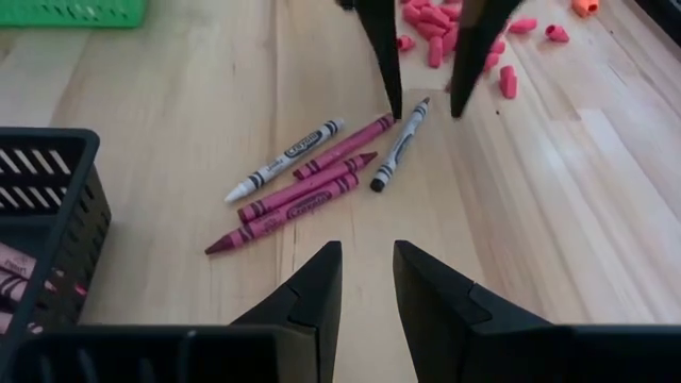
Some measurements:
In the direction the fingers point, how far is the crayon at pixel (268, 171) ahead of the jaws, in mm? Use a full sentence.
The approach-axis offset between the TCP and the crayon at pixel (268, 171) is 96mm.

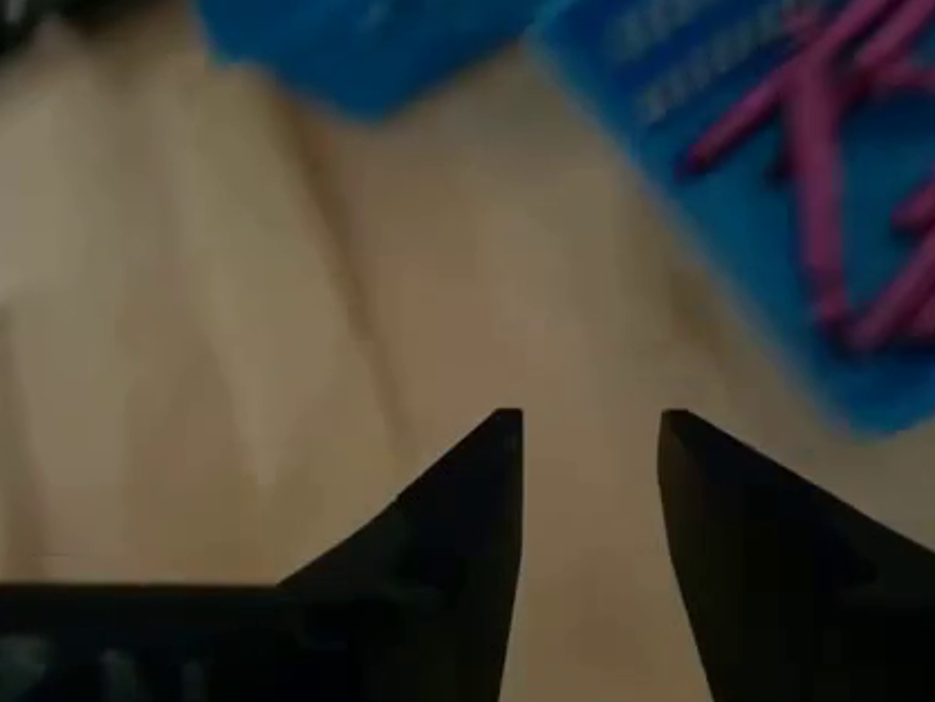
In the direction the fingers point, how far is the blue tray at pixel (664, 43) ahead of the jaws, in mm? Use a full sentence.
The approach-axis offset between the TCP and the blue tray at pixel (664, 43) is 94mm.

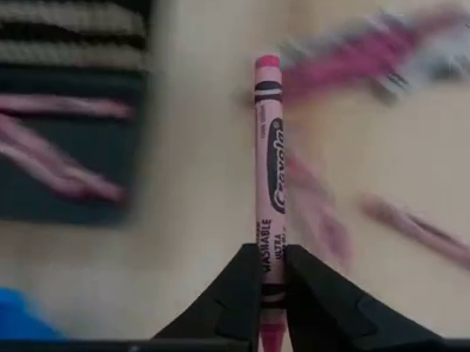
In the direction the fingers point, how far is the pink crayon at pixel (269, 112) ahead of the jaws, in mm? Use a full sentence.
The approach-axis offset between the TCP and the pink crayon at pixel (269, 112) is 17mm.

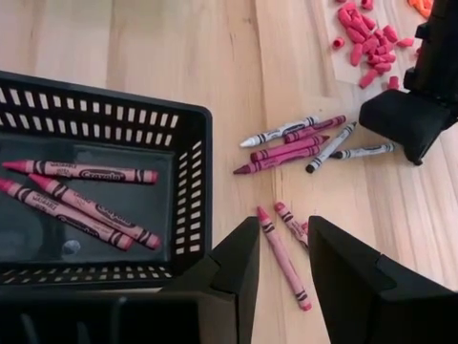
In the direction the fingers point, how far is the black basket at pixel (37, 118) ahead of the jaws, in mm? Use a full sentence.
The approach-axis offset between the TCP and the black basket at pixel (37, 118) is 96mm.

